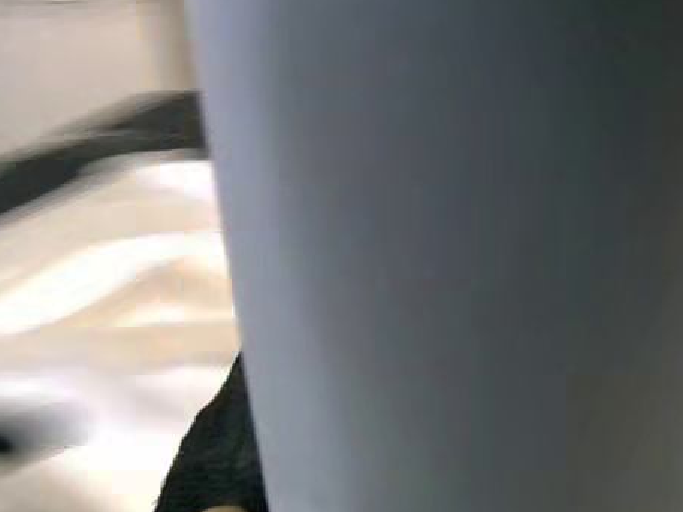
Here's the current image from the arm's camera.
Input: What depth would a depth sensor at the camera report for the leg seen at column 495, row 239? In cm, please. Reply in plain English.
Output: Looks like 4.6 cm.
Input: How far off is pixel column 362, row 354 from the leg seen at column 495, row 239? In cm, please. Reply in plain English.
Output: approx 1.6 cm
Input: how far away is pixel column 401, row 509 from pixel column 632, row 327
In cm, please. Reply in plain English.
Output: Roughly 2.9 cm in a straight line.
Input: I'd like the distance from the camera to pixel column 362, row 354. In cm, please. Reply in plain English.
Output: 5.4 cm from the camera.
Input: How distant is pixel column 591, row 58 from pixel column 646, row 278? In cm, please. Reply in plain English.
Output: I'd say 1.7 cm.
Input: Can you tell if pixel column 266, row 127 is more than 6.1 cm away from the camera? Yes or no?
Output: No
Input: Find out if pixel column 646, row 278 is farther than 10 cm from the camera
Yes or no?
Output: No
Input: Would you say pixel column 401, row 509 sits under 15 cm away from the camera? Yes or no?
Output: Yes
